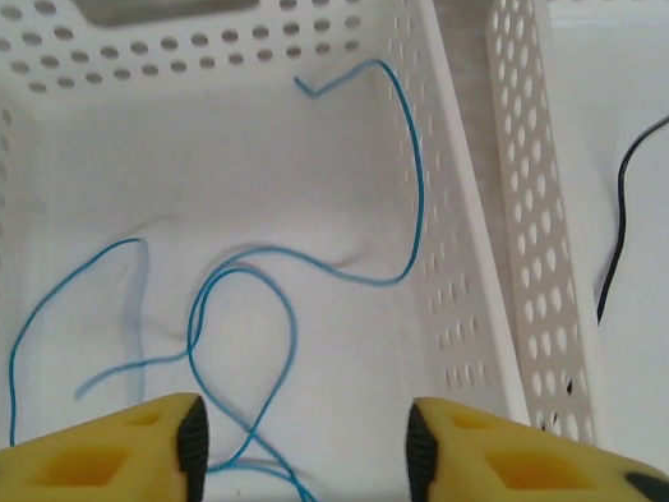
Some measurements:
What's the camera depth reading for pixel (518, 279)? Measure in cm. Digits only. 21.7
So is pixel (451, 127) further from the camera than 30 centimeters, would you say? Answer yes or no. No.
How much is the distance from pixel (427, 113) to pixel (578, 459)? Measure in cm. Digits only. 14.6
Depth check: which is nearer the camera, pixel (22, 102) or pixel (578, 459)? pixel (578, 459)
What depth does the camera see pixel (73, 63) at? Measure in cm. Digits only. 23.2
Order pixel (427, 113) and pixel (318, 179) by distance to the camera: which is closest? pixel (427, 113)
